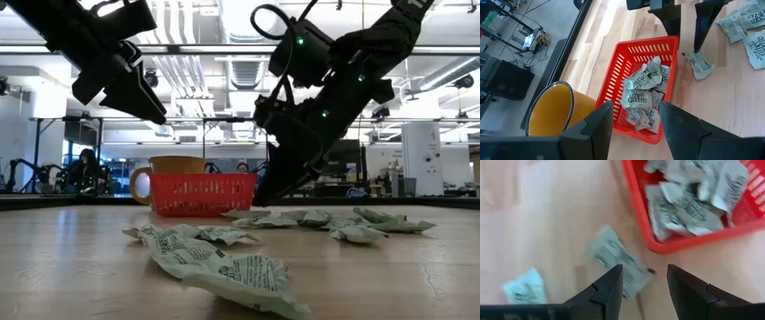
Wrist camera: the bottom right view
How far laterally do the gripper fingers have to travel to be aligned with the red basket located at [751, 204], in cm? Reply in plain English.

The sideways correction needed to align the end effector with the red basket located at [751, 204] is 8.8 centimeters right.

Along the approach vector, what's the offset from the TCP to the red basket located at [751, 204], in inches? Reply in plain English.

Only counting the approach direction, the red basket located at [751, 204] is forward of the fingertip plane by 1.5 inches.

